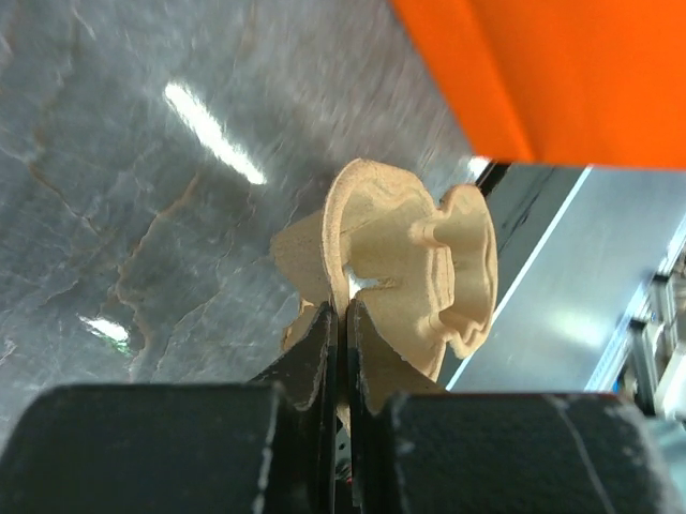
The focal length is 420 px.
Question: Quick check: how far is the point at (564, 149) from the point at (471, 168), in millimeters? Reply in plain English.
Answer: In the real scene, the point at (564, 149) and the point at (471, 168) are separated by 88 mm, point to point.

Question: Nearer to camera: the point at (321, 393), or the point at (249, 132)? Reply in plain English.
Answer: Weighing the point at (321, 393) against the point at (249, 132) for camera distance, the nearer is the point at (321, 393).

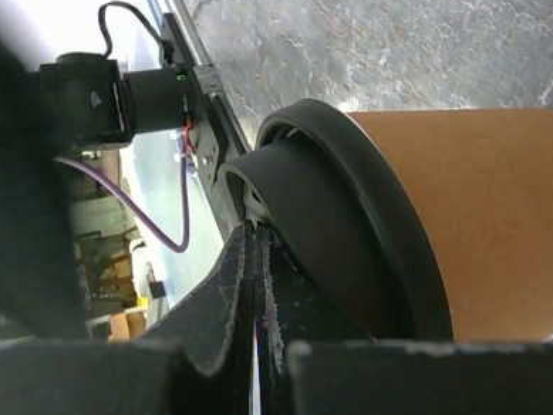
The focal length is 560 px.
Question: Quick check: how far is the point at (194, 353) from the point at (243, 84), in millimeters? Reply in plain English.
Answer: In the real scene, the point at (194, 353) and the point at (243, 84) are separated by 378 mm, point to point.

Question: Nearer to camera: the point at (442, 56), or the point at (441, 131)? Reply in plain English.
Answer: Weighing the point at (442, 56) against the point at (441, 131) for camera distance, the nearer is the point at (441, 131).

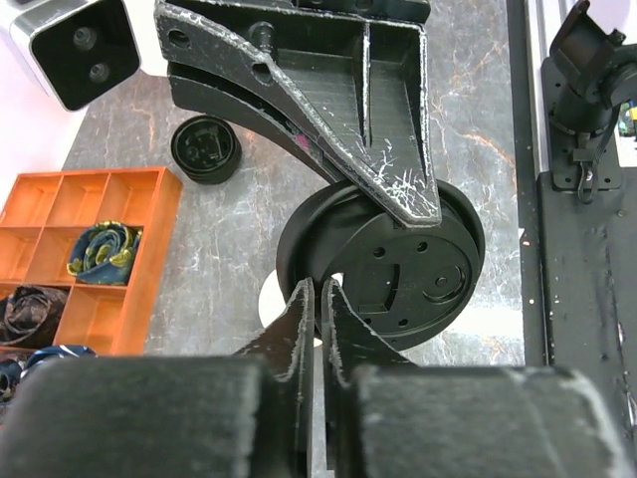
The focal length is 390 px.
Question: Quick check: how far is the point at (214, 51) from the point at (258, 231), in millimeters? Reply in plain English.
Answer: In the real scene, the point at (214, 51) and the point at (258, 231) are separated by 387 mm, point to point.

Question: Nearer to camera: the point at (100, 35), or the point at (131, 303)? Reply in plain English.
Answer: Weighing the point at (100, 35) against the point at (131, 303) for camera distance, the nearer is the point at (100, 35).

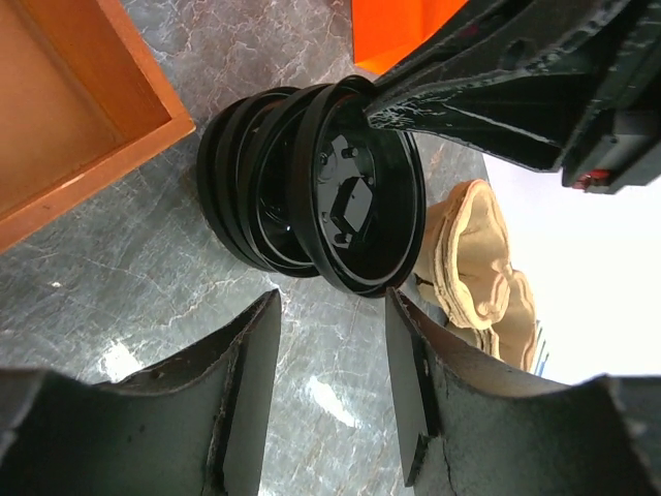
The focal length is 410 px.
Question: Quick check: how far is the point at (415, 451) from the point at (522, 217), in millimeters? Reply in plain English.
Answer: In the real scene, the point at (415, 451) and the point at (522, 217) are separated by 500 mm, point to point.

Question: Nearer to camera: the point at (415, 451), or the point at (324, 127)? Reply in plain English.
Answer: Weighing the point at (415, 451) against the point at (324, 127) for camera distance, the nearer is the point at (415, 451).

